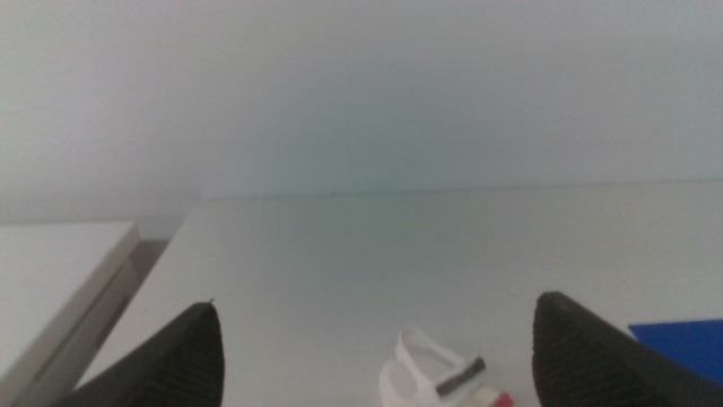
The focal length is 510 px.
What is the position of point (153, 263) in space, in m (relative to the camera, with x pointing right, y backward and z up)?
(-0.251, -0.602, -0.068)

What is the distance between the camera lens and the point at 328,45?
22.79 inches

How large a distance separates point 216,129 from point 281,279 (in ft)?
0.78

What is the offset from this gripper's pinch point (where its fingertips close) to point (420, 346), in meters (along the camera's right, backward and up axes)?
(0.036, -0.255, -0.074)

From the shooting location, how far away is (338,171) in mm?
652

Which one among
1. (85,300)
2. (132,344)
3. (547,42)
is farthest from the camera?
(547,42)

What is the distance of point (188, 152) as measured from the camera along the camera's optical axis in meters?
0.64

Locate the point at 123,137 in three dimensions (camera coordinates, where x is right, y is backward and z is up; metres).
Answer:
(-0.297, -0.627, 0.084)

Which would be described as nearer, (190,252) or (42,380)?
(42,380)

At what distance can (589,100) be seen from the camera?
613 millimetres

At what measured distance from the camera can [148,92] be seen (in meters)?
0.60

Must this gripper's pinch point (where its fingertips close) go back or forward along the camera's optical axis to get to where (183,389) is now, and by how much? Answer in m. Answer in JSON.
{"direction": "back", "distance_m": 0.024}

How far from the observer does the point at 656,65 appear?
59.3 cm

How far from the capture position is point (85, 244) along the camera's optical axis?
1.848 feet

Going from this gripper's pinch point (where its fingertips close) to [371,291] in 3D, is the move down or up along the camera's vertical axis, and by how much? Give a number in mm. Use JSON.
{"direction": "down", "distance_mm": 49}

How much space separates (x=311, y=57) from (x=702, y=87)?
461 mm

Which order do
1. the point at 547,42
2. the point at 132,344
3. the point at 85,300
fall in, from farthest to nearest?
the point at 547,42 > the point at 85,300 > the point at 132,344

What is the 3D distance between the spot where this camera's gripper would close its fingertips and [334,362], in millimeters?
281

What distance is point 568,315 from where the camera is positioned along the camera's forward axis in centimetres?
10.2

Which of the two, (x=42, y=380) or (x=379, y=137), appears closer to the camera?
(x=42, y=380)

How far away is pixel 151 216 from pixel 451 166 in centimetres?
39.9

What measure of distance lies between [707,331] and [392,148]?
14.79 inches

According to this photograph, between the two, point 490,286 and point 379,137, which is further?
point 379,137

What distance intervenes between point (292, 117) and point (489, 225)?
266 mm

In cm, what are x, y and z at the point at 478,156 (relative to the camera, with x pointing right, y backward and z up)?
(14.1, -64.6, 6.3)

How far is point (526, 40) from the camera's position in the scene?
57.9cm

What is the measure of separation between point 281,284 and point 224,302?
5.4cm
